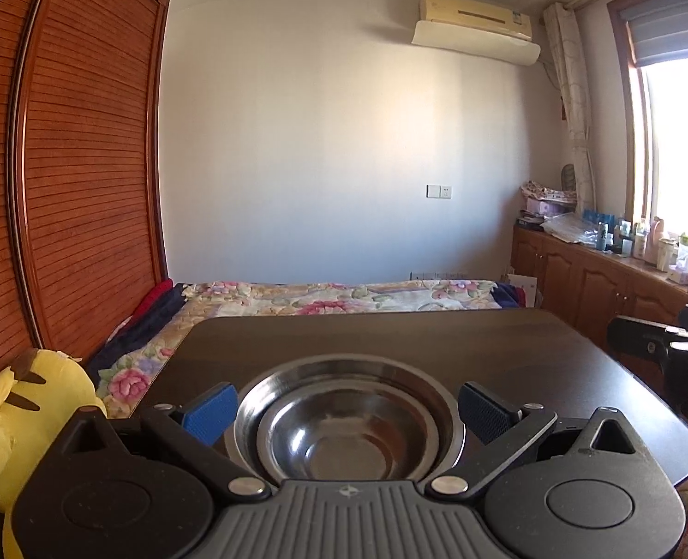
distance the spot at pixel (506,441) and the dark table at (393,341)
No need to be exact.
About 43 centimeters

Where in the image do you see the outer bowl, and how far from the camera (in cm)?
(433,401), 26 centimeters

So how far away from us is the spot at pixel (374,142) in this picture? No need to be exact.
About 206 centimeters

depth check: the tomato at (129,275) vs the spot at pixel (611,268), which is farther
Not in view

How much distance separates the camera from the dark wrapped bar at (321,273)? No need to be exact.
Not in the image

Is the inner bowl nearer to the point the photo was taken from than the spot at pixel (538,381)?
Yes

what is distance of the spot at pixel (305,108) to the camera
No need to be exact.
About 198 centimeters

